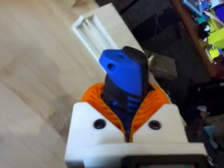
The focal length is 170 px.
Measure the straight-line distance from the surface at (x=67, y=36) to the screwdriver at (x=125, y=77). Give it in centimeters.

29.3 cm

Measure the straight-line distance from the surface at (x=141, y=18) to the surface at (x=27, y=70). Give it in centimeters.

242.0 cm

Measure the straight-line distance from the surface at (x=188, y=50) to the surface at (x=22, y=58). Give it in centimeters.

314.4 cm

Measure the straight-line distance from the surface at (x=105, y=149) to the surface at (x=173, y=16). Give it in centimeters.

157.6 cm

